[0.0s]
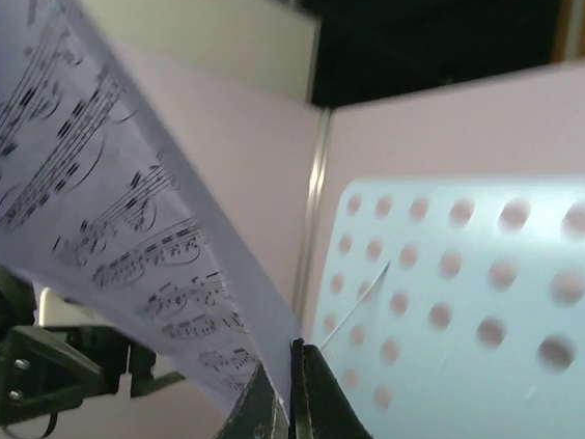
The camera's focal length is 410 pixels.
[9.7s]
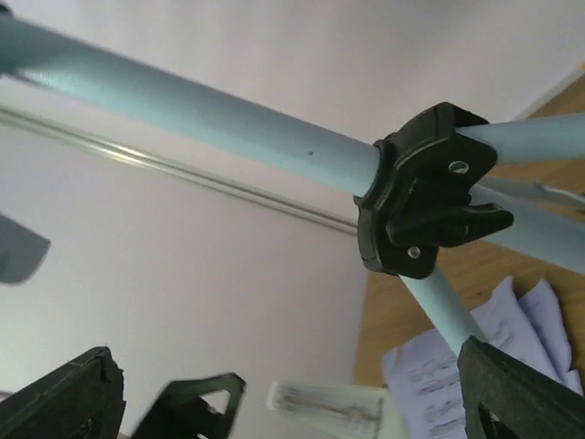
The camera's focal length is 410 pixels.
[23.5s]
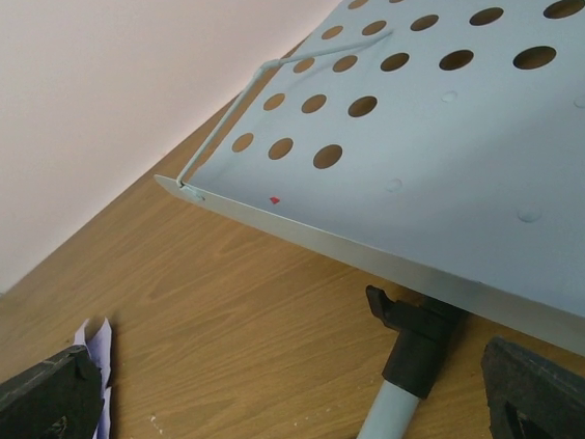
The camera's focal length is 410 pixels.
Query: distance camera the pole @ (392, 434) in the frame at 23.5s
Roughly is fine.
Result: 198 mm
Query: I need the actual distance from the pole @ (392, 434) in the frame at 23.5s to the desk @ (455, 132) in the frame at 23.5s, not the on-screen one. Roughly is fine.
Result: 157 mm
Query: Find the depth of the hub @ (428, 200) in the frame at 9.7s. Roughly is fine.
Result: 133 mm
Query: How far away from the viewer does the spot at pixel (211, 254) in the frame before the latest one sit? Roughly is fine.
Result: 847 mm
